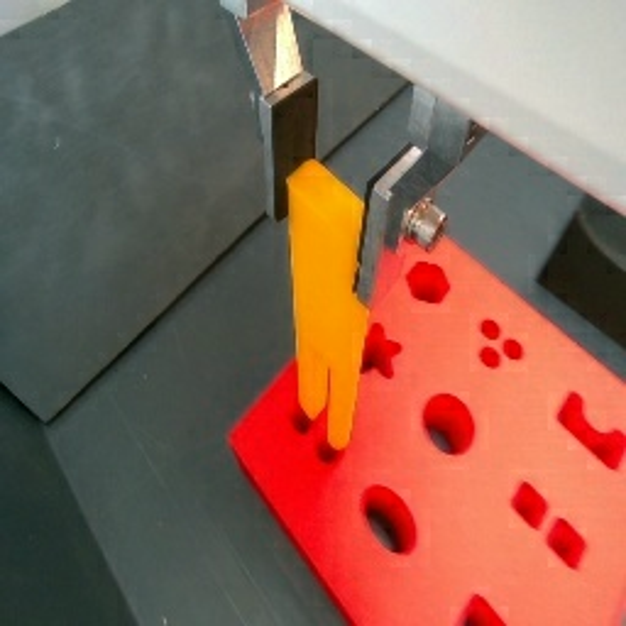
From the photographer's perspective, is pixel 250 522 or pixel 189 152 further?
pixel 189 152

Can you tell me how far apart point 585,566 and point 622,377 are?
0.560 feet

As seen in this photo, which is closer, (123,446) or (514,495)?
(514,495)

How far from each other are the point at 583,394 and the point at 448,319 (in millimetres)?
103

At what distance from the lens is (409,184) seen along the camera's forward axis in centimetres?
11.2

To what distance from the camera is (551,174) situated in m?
0.453

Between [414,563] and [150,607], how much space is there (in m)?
0.188

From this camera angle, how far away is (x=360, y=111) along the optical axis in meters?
0.486

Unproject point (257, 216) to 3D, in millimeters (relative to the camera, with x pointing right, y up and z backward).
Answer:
(-53, 83, -425)

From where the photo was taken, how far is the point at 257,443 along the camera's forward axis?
0.897 ft

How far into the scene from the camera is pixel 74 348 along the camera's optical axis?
335 mm

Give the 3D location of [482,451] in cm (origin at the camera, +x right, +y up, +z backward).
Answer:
(12.4, -7.1, -26.6)

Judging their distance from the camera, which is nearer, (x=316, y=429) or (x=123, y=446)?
(x=316, y=429)

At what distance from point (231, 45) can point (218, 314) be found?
20.6 cm

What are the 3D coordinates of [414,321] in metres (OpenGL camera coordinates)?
(0.089, -0.004, -0.312)

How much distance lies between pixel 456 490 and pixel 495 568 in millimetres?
40

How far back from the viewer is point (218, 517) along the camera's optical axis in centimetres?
29.9

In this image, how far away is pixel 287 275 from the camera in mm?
398

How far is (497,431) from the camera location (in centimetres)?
27.1

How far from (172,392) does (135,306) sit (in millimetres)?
73

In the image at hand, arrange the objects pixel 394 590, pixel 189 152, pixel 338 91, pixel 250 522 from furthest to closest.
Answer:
pixel 338 91, pixel 189 152, pixel 250 522, pixel 394 590

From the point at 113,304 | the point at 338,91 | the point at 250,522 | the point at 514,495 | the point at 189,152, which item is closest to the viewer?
the point at 514,495

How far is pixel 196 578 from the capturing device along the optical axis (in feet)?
0.922
